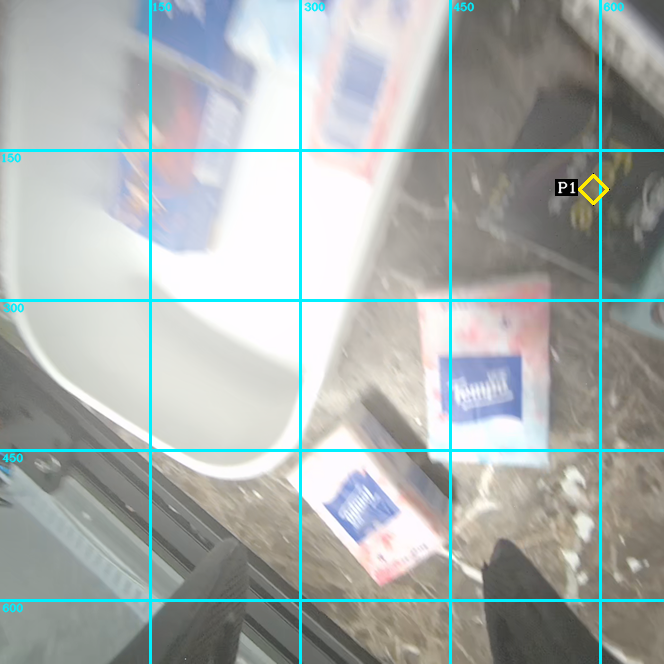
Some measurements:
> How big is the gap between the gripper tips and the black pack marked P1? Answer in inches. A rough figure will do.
The gap is 6 in.
